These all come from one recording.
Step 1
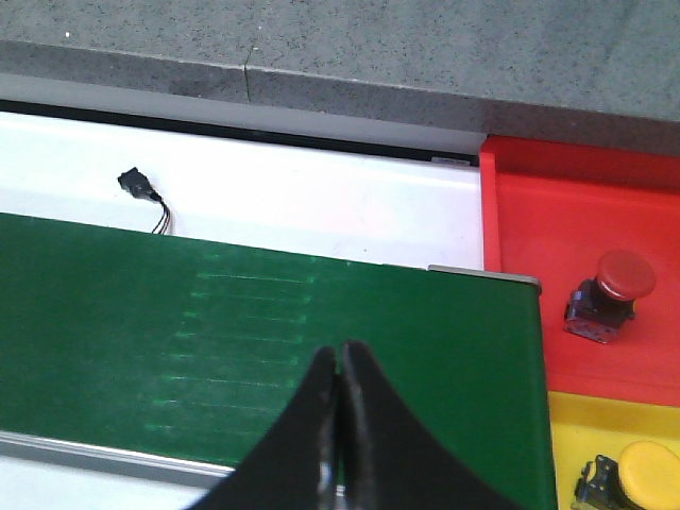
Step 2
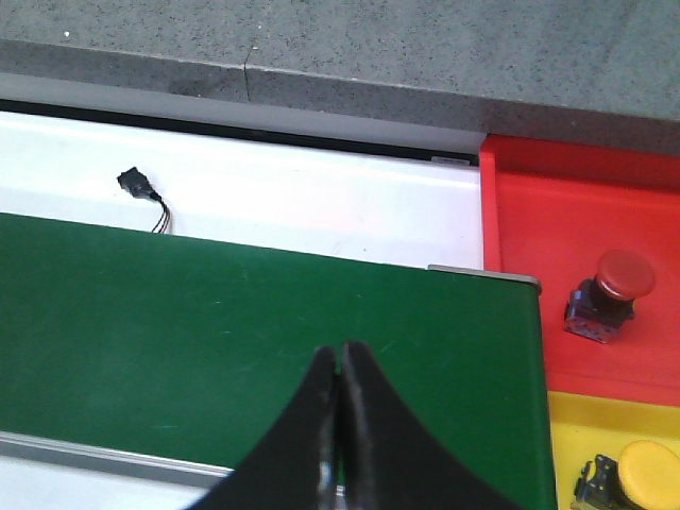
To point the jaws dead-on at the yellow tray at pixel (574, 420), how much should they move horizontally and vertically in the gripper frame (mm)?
You'd go 163 millimetres to the right and 172 millimetres down.
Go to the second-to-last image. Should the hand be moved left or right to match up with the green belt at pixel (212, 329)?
Easy: left.
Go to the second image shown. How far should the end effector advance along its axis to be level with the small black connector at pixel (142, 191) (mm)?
That'd be 365 millimetres.
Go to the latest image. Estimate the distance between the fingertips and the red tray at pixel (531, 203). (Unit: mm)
Distance is 415 millimetres.
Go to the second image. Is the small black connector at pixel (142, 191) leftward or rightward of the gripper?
left
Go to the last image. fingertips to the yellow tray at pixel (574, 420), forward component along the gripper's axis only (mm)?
That'd be 198 millimetres.
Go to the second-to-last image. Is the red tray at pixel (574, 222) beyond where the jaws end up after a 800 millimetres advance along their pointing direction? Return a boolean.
False
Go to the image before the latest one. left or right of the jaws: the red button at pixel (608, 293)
Right for the red button at pixel (608, 293).
